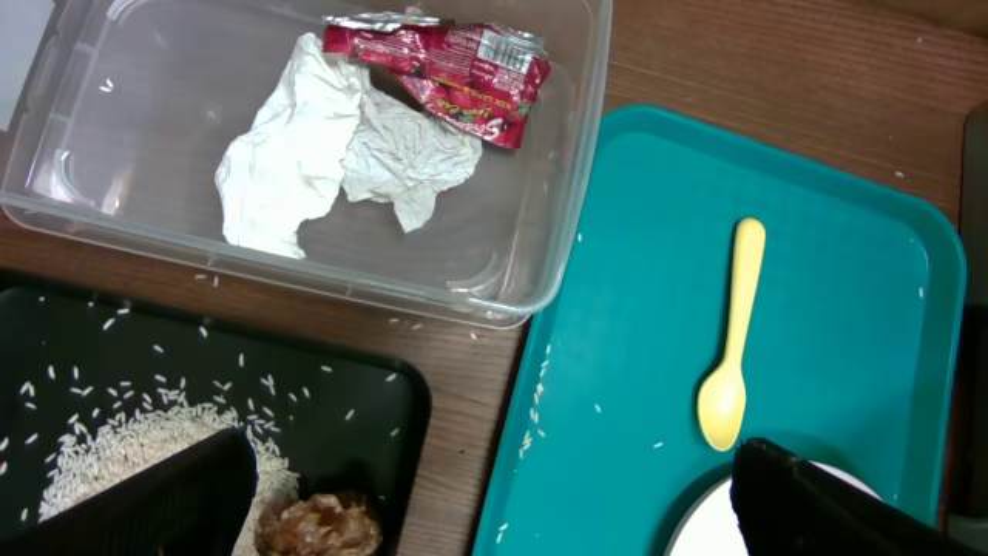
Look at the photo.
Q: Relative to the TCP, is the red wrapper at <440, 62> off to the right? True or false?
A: False
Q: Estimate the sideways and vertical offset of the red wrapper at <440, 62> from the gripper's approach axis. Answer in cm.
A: left: 3.3, up: 5.6
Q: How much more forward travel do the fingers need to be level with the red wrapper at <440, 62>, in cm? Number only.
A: 26.5
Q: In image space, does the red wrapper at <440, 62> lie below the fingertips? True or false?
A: False
